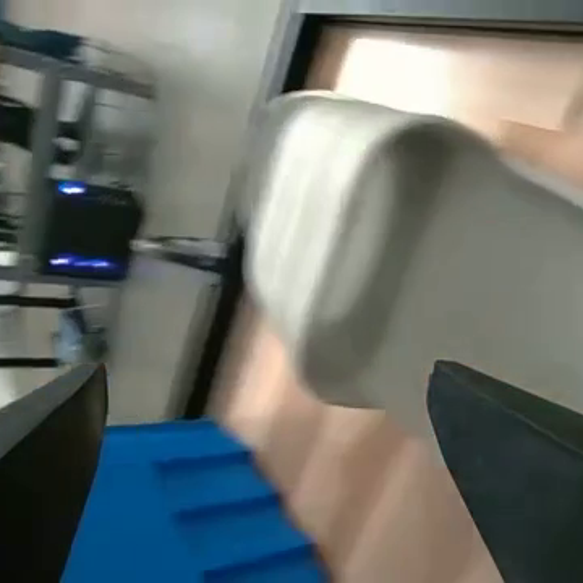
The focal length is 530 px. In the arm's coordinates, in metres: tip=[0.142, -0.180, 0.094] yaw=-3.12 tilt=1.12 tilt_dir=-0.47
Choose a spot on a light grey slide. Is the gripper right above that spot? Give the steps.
Light grey slide: pixel (434, 256)
Going straight down, the gripper lands at: (550, 367)
Gap right in the picture ≈ -0.033 m
Gap up in the picture ≈ 0.038 m
Picture right, in the arm's axes = (cos(yaw), sin(yaw)) = (cos(-3.12), sin(-3.12)) = (-1.000, -0.022)
Picture up, in the arm's axes = (-sin(yaw), cos(yaw)) = (0.022, -1.000)
Move = gap right × picture right + gap up × picture up = -0.033 × (-1.000, -0.022) + 0.038 × (0.022, -1.000) = (0.034, -0.037) m
New position = tip + move = (0.142, -0.180) + (0.034, -0.037) = (0.176, -0.217) m
Length of the move = √(0.034² + (-0.037)²) = 0.050 m
Lined up (within 0.02 m)? 0.050 ≥ 0.02, so no
